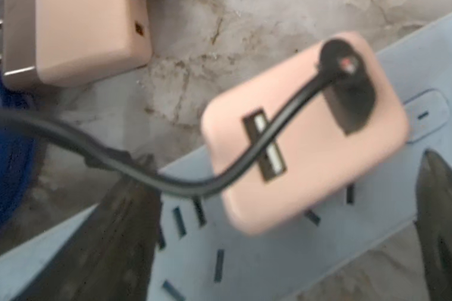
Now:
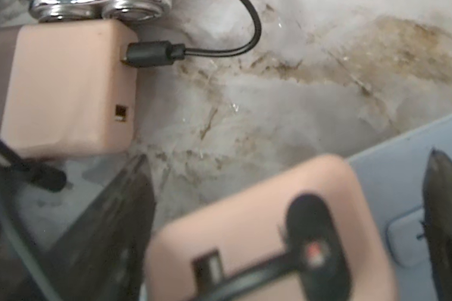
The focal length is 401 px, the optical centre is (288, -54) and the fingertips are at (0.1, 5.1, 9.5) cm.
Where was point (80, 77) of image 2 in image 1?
out of view
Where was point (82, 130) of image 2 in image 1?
[110, 41]
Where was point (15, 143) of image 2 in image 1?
[52, 62]
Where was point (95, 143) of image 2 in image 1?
[123, 50]
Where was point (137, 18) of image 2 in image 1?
out of view
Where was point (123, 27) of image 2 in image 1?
out of view
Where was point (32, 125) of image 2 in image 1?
[63, 45]
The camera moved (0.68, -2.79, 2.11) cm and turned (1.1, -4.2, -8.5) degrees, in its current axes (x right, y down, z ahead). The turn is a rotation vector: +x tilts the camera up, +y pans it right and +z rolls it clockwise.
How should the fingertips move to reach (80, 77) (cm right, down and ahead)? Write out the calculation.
In image 1: out of view, so can't triangulate
Depth by eye ≈ 12.8 cm
Right of the camera ≈ -6.6 cm
Down from the camera ≈ 3.9 cm
From the fingertips = (right, down, depth) − fingertips = (-6.6, 3.9, 12.8) − (0.1, 5.1, 9.5) = (-6.7, -1.2, 3.3) cm
Would the fingertips close on that exact spot? no
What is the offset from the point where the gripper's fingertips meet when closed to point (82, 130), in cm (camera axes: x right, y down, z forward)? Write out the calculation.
In image 1: (110, 41)
Lens distortion: small
Corrected for the turn = (110, 41) rotated by (-1.1, 4.2, 8.5) degrees = (131, 22)
Disparity in y = 22 − 130 = -108 px
Pixels from centre = 22 − (-54) = 76 px
Depth = (focal length × move down − pixels from centre × move ahead) ÷ disparity = (401 × (-2.79) − 76 × 2.11) ÷ (-108) = (-1118.79 − 160.36) ÷ (-108) = -1279.15 ÷ (-108) = 11.8 cm
Right of the camera ≈ -6.0 cm
Down from the camera ≈ 5.1 cm
From the fingertips = (right, down, depth) − fingertips = (-6.0, 5.1, 11.8) − (0.1, 5.1, 9.5) = (-6.1, 0.0, 2.3) cm
Would the fingertips close on that exact spot? no
